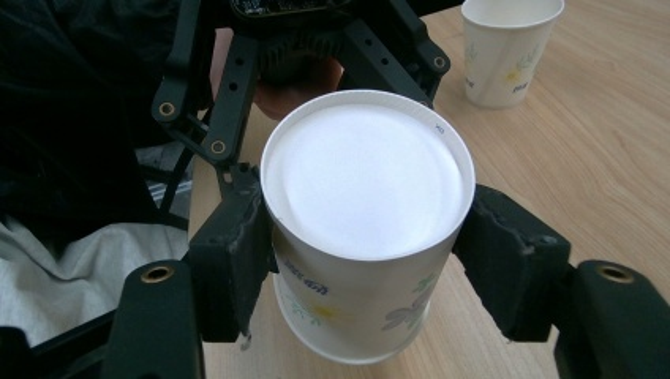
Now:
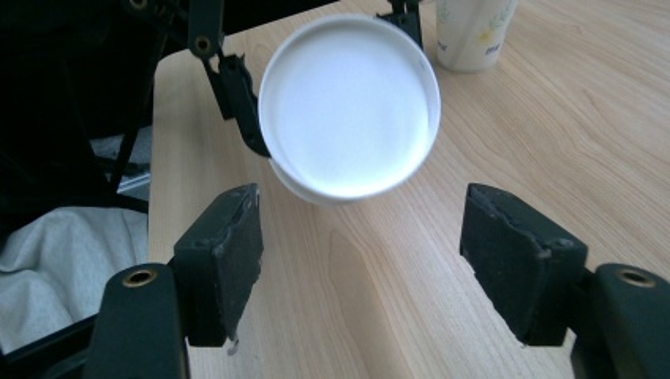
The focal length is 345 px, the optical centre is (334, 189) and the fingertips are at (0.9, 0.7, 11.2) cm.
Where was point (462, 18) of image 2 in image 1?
[489, 58]
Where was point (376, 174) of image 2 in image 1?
[399, 237]
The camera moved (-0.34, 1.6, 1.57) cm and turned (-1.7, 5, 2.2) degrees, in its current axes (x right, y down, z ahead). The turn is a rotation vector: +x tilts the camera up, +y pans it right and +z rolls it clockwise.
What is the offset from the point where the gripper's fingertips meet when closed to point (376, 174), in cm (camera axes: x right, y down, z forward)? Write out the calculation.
In image 1: (399, 237)
Lens distortion: small
With the camera's turn undone = (399, 237) rotated by (1.7, -5, -2.2) degrees = (370, 224)
Parallax in y = 224 - 174 = 50 px
Pixels from centre = 224 - 189 = 35 px
Depth = (focal length * move down - pixels from centre * move ahead) / parallax = (345 * 1.6 - 35 * 1.57) / 50 = (552 - 54.95) / 50 = 497.05 / 50 = 9.9 cm
Right of the camera = (x - centre x) * depth / focal length = (376 - 334) * 9.9 / 345 = 1.2 cm
Down from the camera = (y - centre y) * depth / focal length = (174 - 189) * 9.9 / 345 = -0.4 cm
From the fingertips = (right, down, depth) - fingertips = (1.2, -0.4, 9.9) - (0.9, 0.7, 11.2) = (0.3, -1.1, -1.3) cm
Would closing now pinch that exact spot? maybe
